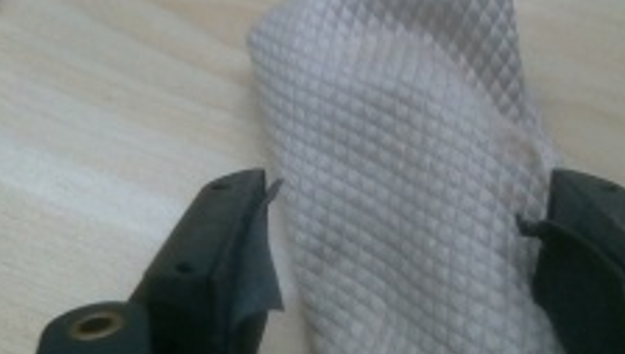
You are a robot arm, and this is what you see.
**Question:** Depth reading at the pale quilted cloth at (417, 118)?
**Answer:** 4 inches

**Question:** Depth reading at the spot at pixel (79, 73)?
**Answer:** 6 inches

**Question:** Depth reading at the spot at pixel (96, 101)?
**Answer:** 6 inches

